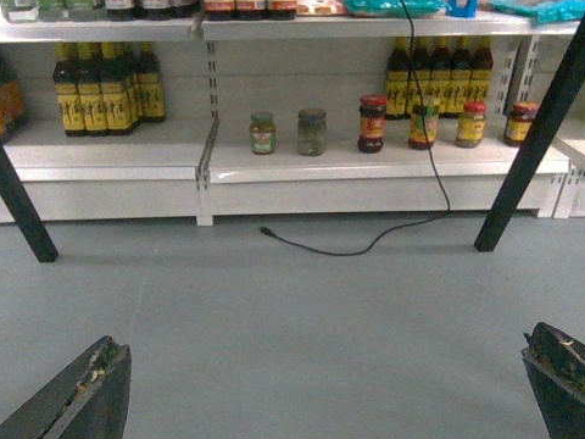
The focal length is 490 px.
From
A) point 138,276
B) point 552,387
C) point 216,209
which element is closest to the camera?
point 552,387

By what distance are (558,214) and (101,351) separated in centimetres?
147.0

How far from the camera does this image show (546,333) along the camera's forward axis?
0.096 metres

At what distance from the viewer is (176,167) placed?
1.197 metres

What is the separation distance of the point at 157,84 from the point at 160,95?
3.3cm

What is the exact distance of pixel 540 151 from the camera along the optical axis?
3.247 ft

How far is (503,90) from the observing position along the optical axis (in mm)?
1578

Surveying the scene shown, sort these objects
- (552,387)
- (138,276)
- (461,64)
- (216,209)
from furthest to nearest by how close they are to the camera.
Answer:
(461,64)
(216,209)
(138,276)
(552,387)

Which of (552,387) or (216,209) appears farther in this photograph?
(216,209)

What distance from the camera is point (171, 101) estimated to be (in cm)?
151.5

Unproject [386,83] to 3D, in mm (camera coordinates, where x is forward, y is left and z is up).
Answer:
(1487, -279, 405)

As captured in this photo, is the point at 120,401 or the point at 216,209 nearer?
the point at 120,401

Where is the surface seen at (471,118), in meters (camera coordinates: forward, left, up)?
(1.277, -0.455, 0.257)

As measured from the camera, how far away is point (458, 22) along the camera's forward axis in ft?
3.686

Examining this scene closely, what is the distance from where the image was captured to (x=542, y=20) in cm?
111.9

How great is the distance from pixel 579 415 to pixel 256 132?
1210 mm

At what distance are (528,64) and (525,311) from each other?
0.863 m

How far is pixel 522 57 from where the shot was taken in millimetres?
1519

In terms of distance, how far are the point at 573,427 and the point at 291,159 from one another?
3.886 feet

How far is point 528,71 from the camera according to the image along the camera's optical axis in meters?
1.531

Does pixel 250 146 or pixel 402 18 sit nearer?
pixel 402 18

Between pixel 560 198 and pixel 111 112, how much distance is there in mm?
1225

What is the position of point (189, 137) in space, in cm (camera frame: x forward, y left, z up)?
(138.4, 29.1, 23.1)
